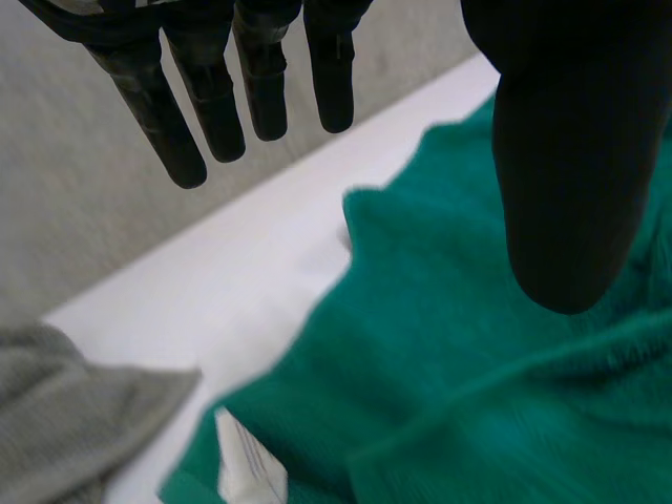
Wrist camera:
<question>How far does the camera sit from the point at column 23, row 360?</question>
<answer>Around 11.5 in.</answer>
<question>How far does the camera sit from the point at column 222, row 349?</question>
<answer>Around 13.1 in.</answer>
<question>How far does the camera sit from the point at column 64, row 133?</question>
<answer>Around 20.4 in.</answer>
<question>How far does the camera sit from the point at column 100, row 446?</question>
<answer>Around 10.0 in.</answer>
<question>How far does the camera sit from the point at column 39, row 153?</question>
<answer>Around 20.2 in.</answer>
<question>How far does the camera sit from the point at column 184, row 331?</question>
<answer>Around 15.0 in.</answer>
